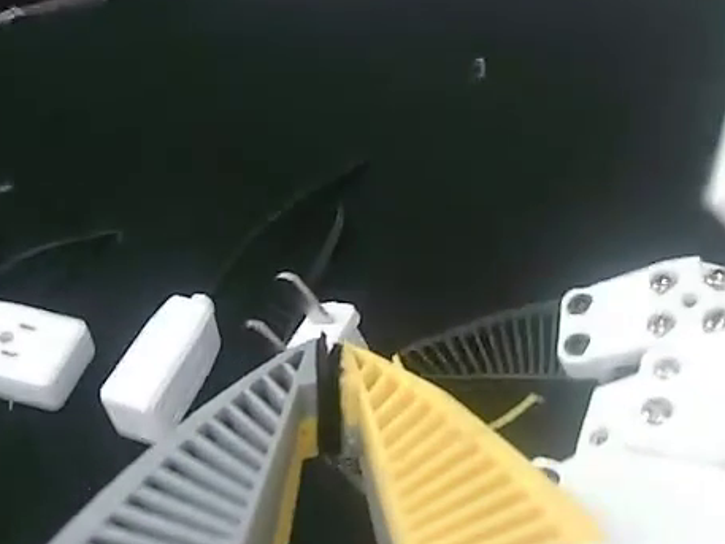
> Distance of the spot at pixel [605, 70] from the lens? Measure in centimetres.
48.6
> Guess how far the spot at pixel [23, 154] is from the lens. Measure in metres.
0.385
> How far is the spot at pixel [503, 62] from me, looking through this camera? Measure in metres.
0.481
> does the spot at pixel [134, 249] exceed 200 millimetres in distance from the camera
yes
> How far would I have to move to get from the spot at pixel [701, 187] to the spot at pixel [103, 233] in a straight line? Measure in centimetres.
32.5
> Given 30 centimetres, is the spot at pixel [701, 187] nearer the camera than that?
no
